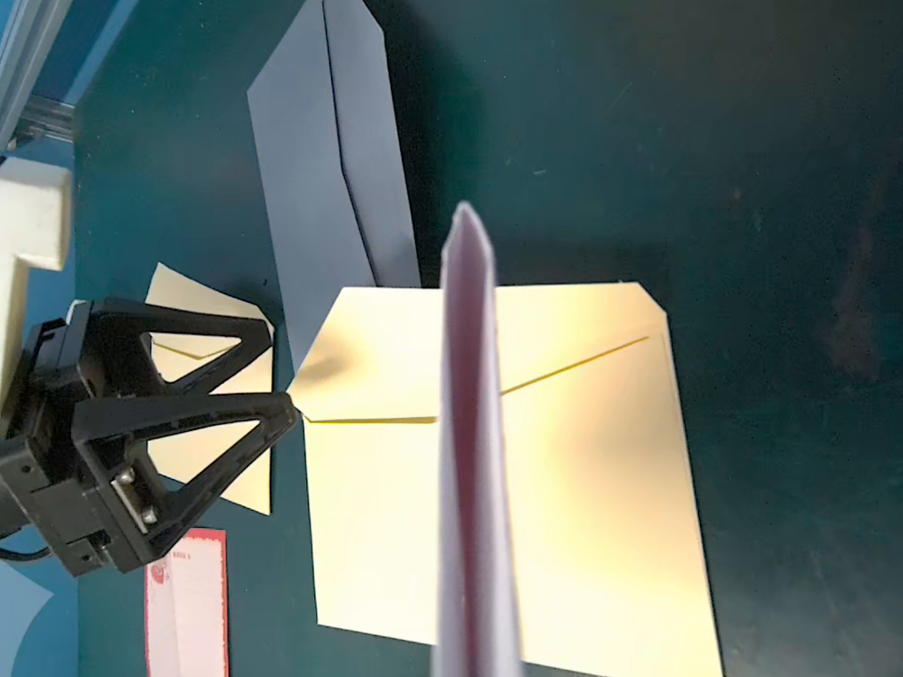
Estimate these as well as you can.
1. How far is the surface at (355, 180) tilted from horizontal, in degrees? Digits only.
1
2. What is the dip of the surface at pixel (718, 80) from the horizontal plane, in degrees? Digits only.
0
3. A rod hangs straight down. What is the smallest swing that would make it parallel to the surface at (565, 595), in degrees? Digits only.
88
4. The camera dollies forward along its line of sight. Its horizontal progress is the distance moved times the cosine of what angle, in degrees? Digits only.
46
